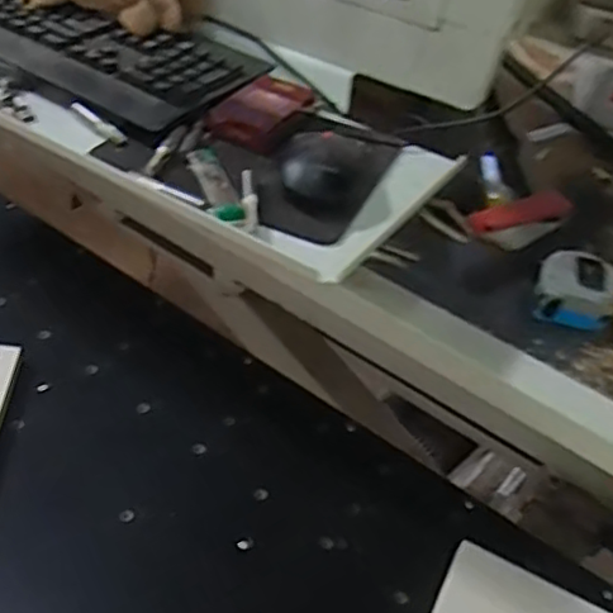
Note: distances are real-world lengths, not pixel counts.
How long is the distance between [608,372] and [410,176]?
224mm

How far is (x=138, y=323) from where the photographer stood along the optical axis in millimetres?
777

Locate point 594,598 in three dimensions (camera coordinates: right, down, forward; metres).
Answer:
(0.230, 0.241, 0.648)

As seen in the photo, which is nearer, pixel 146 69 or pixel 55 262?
pixel 146 69

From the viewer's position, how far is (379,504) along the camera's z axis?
674mm

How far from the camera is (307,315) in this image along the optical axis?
111.6cm

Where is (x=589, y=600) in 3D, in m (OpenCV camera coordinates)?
(0.223, 0.240, 0.639)

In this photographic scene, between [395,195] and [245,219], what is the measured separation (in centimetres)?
13.3

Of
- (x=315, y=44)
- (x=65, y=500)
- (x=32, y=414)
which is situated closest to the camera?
(x=65, y=500)

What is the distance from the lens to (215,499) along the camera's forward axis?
2.115 ft

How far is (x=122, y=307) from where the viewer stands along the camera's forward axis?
79.5 cm

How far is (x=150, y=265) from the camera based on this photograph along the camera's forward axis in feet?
5.520

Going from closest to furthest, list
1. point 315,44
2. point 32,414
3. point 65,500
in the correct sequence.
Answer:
point 65,500 < point 32,414 < point 315,44

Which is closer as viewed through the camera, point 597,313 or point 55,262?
point 597,313

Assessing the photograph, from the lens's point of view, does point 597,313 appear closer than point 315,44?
Yes

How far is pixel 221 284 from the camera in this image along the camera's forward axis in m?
1.213

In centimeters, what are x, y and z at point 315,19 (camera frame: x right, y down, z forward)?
(0.4, -27.2, 74.4)

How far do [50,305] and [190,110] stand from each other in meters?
0.282

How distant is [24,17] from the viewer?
736 millimetres

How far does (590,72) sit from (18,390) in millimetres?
767

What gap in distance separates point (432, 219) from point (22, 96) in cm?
39.0

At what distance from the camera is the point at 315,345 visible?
126.1 cm

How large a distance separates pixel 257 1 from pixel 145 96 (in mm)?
168
